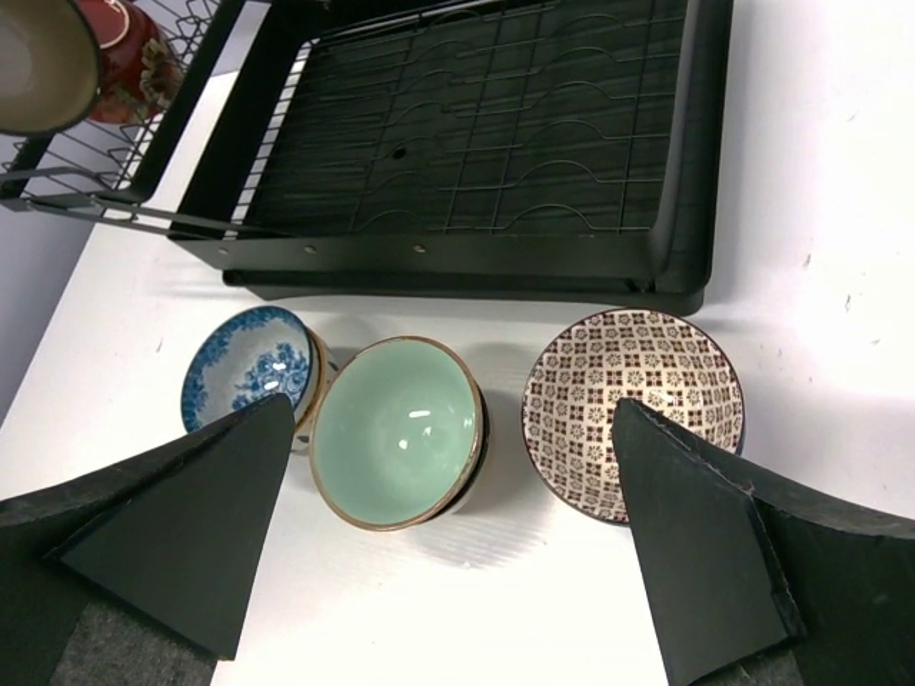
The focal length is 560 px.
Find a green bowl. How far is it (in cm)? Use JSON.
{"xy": [398, 435], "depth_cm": 39.1}
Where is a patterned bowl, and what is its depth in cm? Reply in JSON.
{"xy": [646, 356], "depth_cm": 33.9}
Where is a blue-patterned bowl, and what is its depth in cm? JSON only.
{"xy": [262, 353], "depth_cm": 47.2}
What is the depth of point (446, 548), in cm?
38.6
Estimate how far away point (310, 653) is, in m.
0.395
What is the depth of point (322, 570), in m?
0.416
